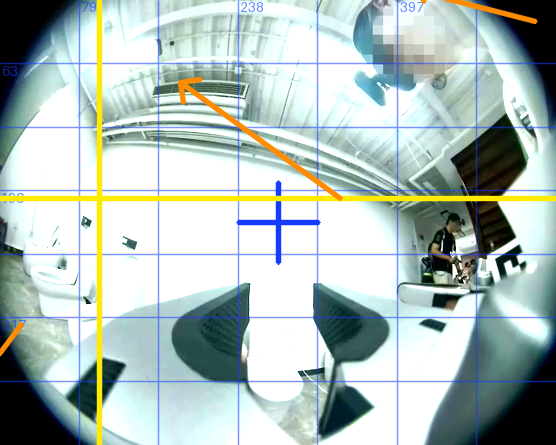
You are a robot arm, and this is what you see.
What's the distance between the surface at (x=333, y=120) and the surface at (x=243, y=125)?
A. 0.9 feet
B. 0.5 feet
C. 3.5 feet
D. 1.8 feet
C
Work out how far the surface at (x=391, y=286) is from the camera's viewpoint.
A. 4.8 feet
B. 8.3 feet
A
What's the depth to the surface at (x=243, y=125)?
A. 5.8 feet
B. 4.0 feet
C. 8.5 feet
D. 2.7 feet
B
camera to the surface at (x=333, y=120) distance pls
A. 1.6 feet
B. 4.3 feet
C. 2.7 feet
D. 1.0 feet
B
